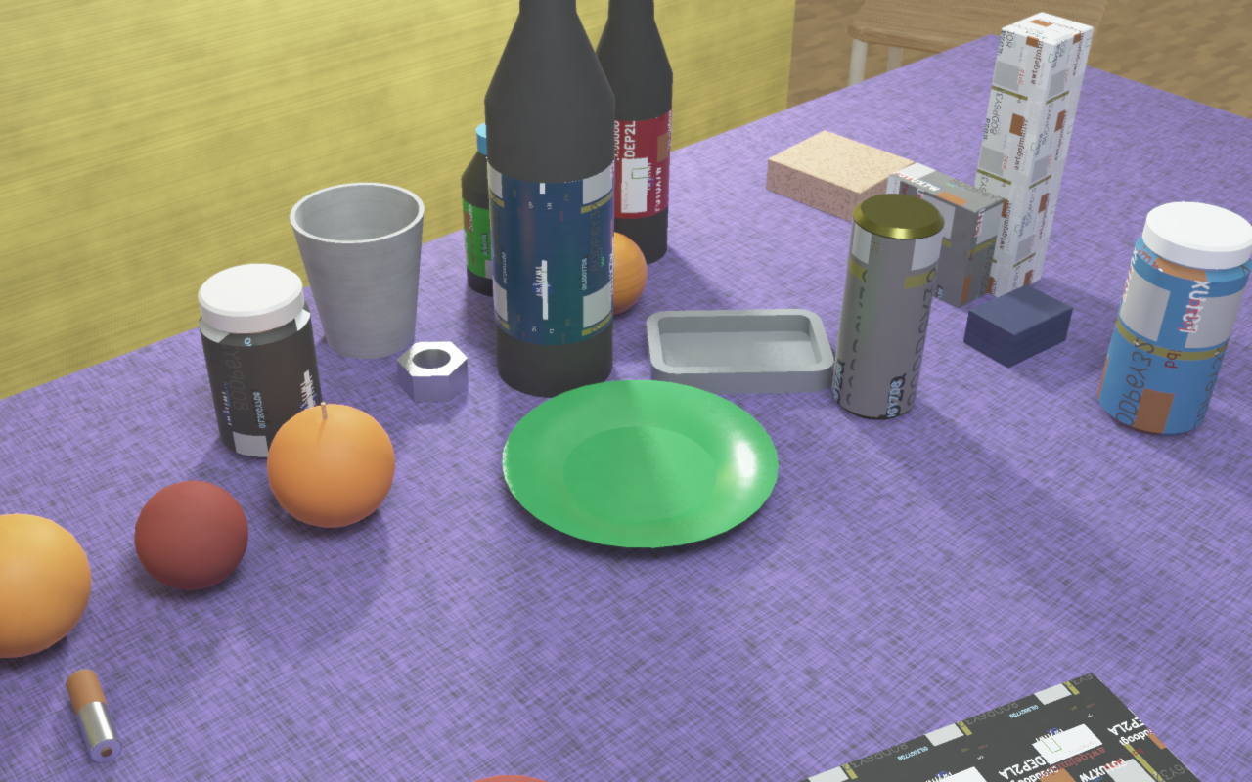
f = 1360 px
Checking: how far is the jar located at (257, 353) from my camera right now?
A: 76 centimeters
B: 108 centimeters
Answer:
A
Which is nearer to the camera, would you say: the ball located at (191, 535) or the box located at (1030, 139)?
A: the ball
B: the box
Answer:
A
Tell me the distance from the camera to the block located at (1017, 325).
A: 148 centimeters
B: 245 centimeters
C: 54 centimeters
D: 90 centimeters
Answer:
D
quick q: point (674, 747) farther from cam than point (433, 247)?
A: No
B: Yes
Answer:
A
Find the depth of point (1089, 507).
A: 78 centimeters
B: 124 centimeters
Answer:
A
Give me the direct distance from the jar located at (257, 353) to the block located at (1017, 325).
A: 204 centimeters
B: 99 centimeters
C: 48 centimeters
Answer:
C
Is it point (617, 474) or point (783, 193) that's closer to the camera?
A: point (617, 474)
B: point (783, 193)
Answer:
A
